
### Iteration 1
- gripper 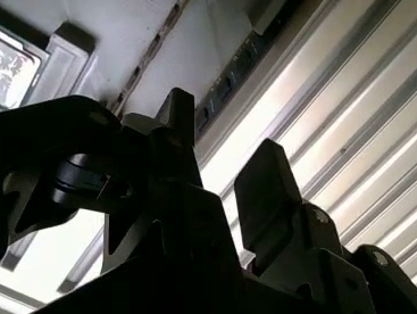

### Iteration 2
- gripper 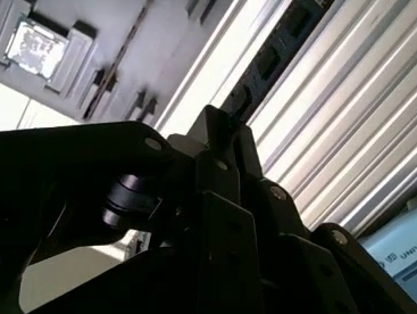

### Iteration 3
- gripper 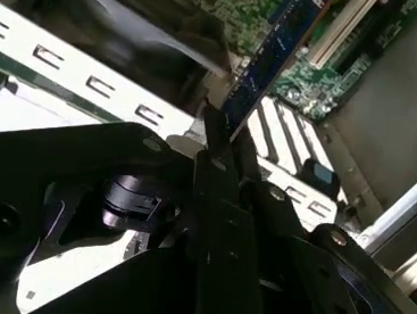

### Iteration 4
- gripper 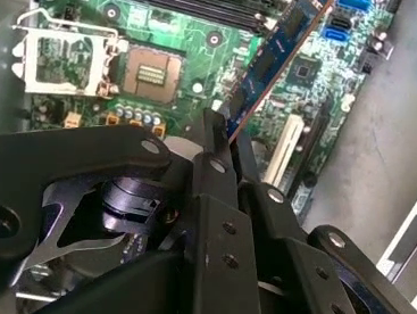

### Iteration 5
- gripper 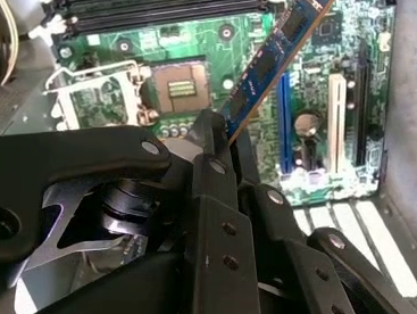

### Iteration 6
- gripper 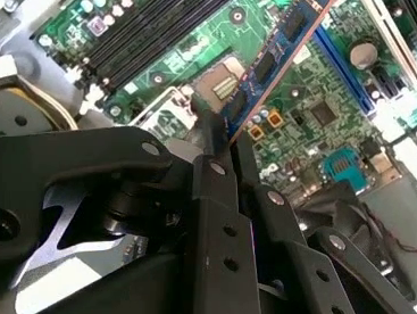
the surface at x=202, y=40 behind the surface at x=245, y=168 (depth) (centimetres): 19.5
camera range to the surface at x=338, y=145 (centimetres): 37.7
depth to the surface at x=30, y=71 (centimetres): 34.6
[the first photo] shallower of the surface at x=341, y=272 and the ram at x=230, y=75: surface at x=341, y=272
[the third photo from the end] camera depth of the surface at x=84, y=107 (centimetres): 35.0
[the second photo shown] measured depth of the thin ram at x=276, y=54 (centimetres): 14.3
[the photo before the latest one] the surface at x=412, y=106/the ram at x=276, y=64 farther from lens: surface at x=412, y=106
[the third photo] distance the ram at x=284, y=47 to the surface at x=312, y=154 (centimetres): 16.4
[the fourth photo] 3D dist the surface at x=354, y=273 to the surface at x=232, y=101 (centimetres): 7.9
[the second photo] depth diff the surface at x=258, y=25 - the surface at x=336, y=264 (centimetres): 23.7
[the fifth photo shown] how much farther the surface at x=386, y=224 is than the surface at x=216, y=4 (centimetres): 7.0
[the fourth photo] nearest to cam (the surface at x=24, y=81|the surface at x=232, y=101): surface at x=232, y=101
